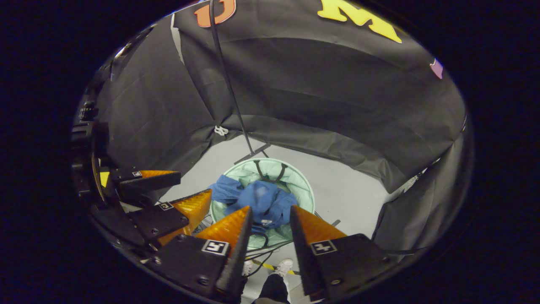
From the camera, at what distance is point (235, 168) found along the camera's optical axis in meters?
0.511

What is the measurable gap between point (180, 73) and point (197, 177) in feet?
3.146

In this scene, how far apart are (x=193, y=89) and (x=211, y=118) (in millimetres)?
376

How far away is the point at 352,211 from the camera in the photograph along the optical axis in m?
0.754

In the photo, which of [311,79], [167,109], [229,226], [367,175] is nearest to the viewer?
[229,226]

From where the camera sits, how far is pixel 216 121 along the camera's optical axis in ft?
3.712

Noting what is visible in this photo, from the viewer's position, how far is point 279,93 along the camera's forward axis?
63.3 cm

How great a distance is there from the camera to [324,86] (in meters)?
0.495

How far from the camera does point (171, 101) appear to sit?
683mm

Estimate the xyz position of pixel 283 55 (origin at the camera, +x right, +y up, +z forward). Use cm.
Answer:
(5.0, 46.9, 40.6)

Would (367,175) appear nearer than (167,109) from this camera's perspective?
No

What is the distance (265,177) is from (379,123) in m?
0.694

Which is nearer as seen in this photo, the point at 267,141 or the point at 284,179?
the point at 284,179

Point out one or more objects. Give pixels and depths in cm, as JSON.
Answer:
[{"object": "hamper", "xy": [303, 181], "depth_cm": 49.4}]

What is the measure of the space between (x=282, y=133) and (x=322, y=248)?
0.961 meters

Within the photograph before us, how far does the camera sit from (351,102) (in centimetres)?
51.6

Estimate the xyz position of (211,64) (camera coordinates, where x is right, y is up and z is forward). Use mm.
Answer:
(-361, 624, 574)

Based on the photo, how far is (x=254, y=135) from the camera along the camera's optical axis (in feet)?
3.737
